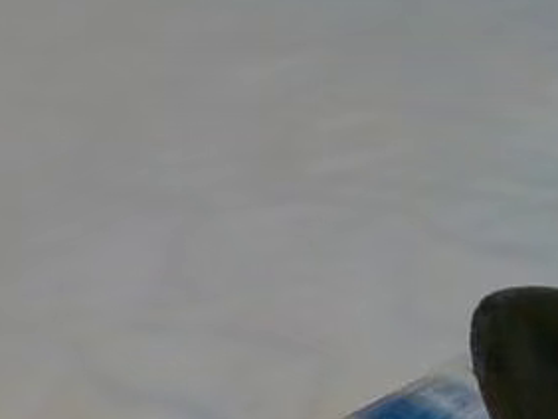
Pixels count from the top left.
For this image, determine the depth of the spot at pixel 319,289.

I'd say 15.8 inches.

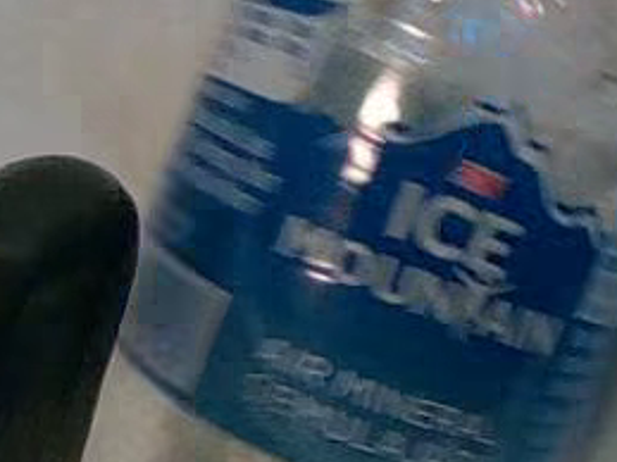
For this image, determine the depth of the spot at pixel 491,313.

I'd say 4.1 inches.

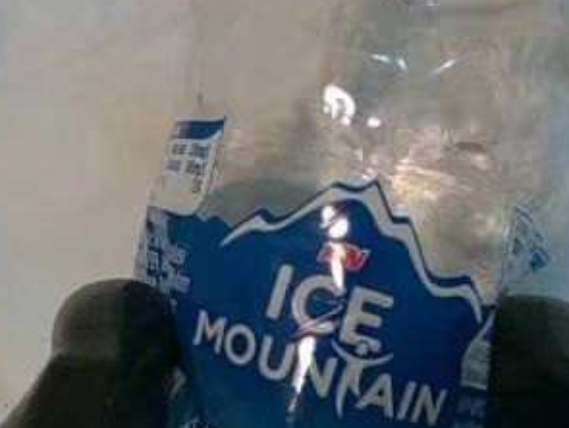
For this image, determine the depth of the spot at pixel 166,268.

I'd say 3.8 inches.

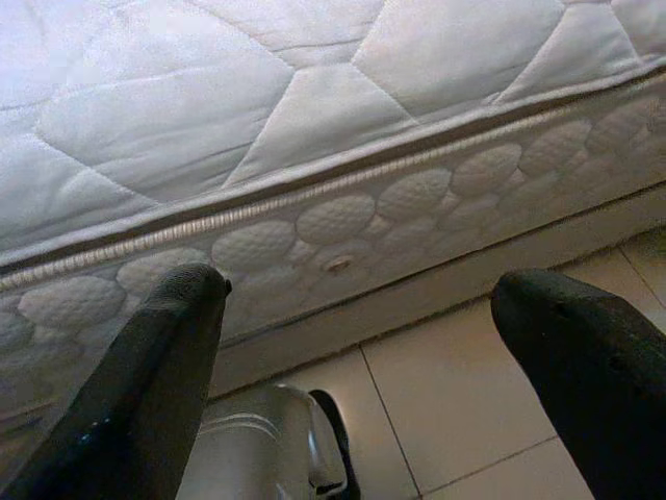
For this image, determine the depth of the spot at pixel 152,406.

I'd say 2.4 inches.

